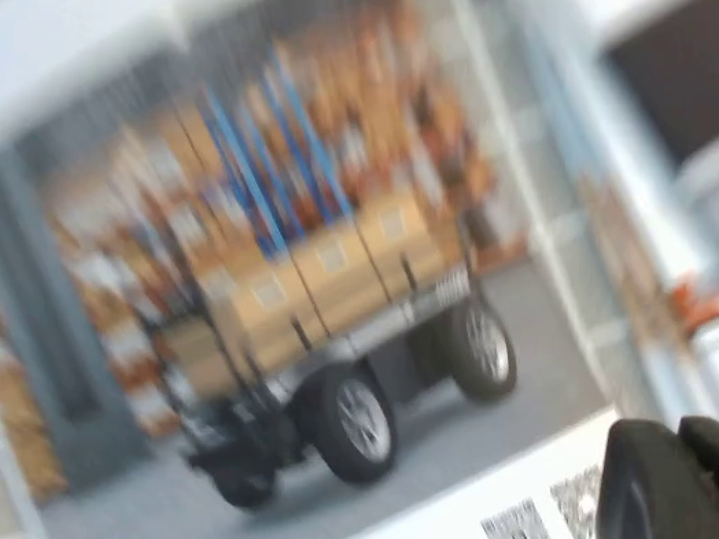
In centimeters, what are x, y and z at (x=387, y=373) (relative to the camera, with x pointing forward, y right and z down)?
(31.8, 1.1, 4.0)

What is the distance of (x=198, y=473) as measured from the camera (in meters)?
0.319

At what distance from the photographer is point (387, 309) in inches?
12.72

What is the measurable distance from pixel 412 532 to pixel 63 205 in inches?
7.68

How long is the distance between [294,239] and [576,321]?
4.61 inches

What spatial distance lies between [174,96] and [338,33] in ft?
0.240

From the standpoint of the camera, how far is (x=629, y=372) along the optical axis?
1.056 feet

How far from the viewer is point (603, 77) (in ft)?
1.090

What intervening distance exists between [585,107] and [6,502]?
281mm

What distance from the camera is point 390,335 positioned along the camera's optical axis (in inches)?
12.63

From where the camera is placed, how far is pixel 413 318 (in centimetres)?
32.2

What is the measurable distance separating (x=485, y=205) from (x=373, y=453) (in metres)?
0.109

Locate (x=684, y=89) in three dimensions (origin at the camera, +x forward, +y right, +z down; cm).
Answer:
(33.0, 12.7, -7.0)

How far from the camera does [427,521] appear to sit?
0.993 feet

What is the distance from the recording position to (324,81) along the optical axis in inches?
13.55

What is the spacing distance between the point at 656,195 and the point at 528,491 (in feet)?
0.400

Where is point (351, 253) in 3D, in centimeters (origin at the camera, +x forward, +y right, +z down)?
(32.9, -0.3, -0.7)

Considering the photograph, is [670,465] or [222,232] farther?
[222,232]

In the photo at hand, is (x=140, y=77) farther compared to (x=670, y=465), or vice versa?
(x=140, y=77)

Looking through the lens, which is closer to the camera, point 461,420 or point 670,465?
point 670,465

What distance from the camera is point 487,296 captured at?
32.5 cm
